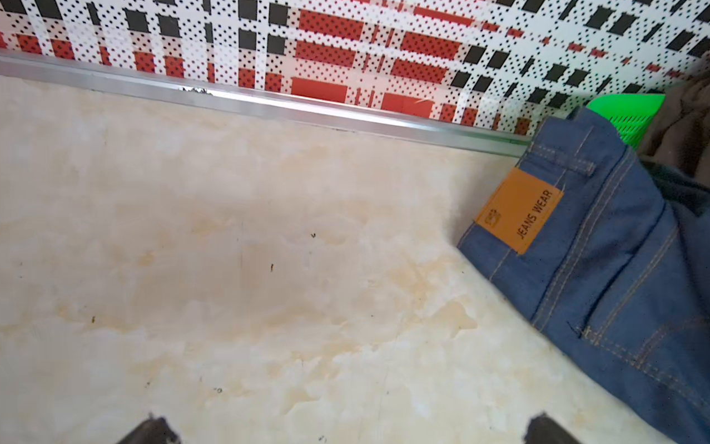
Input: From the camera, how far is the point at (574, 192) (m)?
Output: approx. 0.34 meters
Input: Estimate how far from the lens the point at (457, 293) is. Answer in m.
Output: approx. 0.35 meters
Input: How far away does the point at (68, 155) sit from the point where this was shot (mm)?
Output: approx. 318 millimeters
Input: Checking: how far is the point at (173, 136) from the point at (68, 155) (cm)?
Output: approx. 9 centimeters
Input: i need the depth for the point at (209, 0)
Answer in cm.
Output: approx. 37 centimeters
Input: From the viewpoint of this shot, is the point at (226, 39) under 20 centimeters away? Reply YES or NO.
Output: NO
